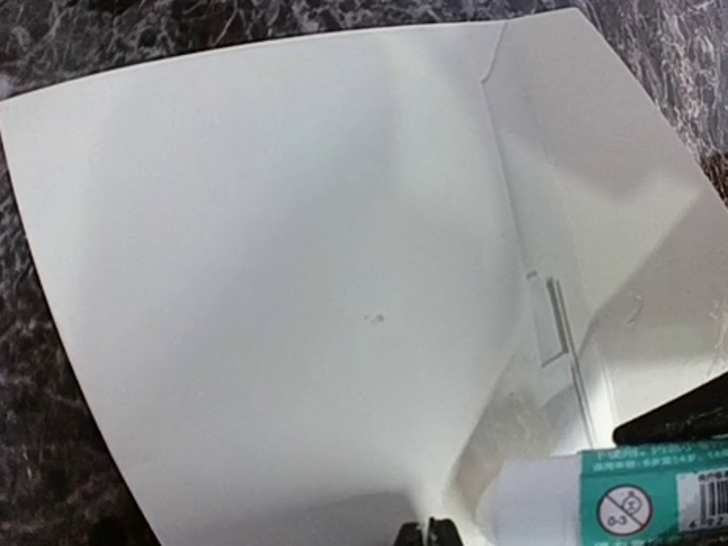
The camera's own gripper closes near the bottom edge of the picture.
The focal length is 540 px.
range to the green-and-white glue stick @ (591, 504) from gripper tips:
31 mm.
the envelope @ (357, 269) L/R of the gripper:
Left.
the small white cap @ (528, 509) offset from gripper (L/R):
Right by 19 mm.
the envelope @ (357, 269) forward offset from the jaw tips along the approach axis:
22 mm.
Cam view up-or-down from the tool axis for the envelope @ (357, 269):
Up.
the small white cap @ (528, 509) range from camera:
92 mm.
